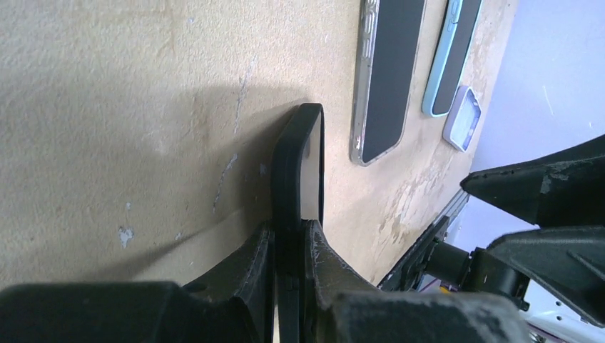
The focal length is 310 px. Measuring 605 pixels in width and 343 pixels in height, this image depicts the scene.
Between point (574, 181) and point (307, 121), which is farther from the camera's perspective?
point (574, 181)

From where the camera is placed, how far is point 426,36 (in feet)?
0.908

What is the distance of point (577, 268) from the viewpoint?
6.25 inches

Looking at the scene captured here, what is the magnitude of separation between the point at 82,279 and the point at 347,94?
0.559 ft

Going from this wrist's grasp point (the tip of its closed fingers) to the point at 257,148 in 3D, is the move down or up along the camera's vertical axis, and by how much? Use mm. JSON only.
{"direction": "up", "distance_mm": 38}

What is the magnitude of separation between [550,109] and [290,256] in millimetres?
688

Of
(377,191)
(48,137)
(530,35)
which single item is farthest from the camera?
(530,35)

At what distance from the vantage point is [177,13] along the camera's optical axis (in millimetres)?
106

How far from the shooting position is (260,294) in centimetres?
8.2

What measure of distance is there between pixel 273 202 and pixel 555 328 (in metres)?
0.488

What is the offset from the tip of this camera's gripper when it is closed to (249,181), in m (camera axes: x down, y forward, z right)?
(-0.021, 0.011, -0.022)

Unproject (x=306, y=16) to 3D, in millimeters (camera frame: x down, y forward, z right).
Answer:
(-79, 154, 0)

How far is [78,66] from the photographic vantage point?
89 mm

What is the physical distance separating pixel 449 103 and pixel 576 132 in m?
0.409

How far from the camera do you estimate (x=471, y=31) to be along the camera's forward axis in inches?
13.17

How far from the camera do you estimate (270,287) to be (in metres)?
0.104

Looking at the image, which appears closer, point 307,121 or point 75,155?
point 75,155

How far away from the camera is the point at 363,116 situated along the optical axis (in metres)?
0.211

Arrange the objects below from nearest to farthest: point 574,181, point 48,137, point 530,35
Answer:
1. point 48,137
2. point 574,181
3. point 530,35

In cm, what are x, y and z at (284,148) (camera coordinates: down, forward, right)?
(-1.0, 12.1, -0.9)

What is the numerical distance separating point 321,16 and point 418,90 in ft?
0.570

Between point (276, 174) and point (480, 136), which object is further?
point (480, 136)

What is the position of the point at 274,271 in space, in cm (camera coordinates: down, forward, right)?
(3.8, 12.2, -1.3)

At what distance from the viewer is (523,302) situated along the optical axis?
422 millimetres

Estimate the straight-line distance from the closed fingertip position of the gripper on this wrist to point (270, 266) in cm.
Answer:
3.9

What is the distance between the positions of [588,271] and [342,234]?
158 mm

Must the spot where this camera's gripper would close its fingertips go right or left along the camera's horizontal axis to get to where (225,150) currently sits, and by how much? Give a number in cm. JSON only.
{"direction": "left", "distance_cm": 3.0}
